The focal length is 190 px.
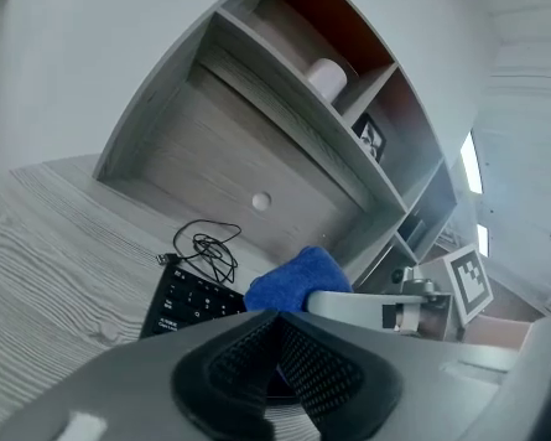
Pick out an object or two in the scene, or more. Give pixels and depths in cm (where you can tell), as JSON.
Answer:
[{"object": "white roll", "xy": [325, 78], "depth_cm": 30.6}, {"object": "shelf", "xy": [292, 45]}]

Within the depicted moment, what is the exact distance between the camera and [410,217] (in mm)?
600

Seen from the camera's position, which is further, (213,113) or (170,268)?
(213,113)

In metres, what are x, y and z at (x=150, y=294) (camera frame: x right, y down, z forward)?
(-0.130, 0.076, 0.166)

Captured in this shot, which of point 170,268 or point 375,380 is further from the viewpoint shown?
point 170,268

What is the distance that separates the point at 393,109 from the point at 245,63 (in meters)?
0.413

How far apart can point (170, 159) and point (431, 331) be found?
51.3 cm

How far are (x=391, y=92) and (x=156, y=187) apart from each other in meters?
0.629

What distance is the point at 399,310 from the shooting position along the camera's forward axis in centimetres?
13.1

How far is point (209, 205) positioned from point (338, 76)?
40.7 cm

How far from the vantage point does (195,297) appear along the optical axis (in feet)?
0.564

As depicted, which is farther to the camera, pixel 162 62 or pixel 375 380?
pixel 162 62

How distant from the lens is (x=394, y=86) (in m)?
0.354

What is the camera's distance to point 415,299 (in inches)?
5.09

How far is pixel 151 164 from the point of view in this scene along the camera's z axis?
0.369 meters

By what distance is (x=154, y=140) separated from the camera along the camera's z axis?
0.351 meters

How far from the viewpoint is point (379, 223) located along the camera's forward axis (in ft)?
1.687

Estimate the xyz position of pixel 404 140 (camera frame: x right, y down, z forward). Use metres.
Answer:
(0.420, -0.263, 0.508)
